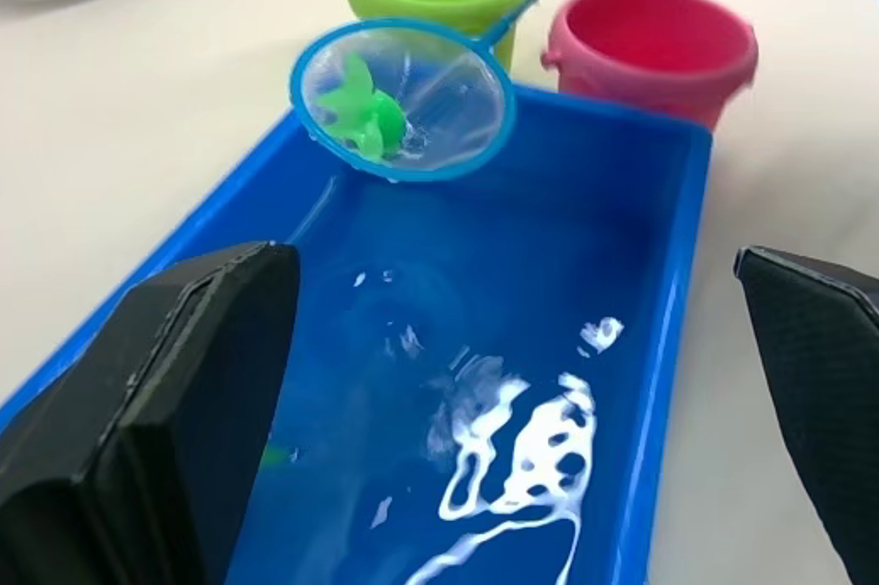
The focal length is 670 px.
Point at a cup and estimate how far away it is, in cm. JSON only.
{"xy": [611, 24], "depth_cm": 40.1}
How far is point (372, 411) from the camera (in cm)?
26.7
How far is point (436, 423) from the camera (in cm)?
26.4
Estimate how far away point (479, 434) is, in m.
0.26
